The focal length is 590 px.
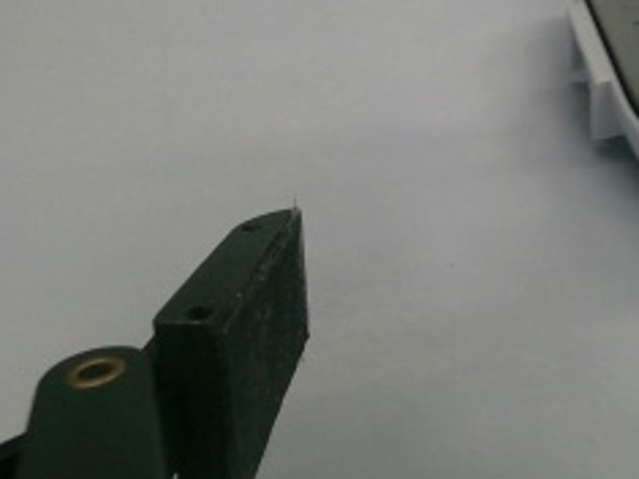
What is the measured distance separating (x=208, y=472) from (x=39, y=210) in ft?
0.429

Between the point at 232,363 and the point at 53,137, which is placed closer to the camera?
the point at 232,363

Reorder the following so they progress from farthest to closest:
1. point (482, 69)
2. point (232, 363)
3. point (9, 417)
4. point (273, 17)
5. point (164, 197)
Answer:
point (273, 17) → point (482, 69) → point (164, 197) → point (9, 417) → point (232, 363)

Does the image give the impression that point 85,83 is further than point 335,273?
Yes

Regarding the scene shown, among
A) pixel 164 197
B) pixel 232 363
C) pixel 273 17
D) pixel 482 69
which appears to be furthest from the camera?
pixel 273 17

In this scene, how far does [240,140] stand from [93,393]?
0.438 feet

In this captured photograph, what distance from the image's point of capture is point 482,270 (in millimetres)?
160

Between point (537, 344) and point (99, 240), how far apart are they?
0.122m

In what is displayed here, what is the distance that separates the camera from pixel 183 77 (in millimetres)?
210

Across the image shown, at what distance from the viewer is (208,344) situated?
2.79 inches

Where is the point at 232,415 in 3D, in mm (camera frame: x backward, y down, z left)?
(-74, 21, 10)

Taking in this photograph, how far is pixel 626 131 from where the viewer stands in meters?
0.151

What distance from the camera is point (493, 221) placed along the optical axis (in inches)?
6.65

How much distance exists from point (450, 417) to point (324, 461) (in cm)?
3.1

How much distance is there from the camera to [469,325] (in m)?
0.152

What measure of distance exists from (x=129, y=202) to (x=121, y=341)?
44 mm

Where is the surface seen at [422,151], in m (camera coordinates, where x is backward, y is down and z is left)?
(-0.186, -0.028, -0.033)

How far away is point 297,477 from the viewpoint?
0.447 feet

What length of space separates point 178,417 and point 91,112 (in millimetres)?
154

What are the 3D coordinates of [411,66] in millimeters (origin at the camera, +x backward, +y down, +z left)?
(-207, -62, -33)

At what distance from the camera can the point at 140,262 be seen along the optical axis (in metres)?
0.171

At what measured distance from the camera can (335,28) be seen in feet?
0.725
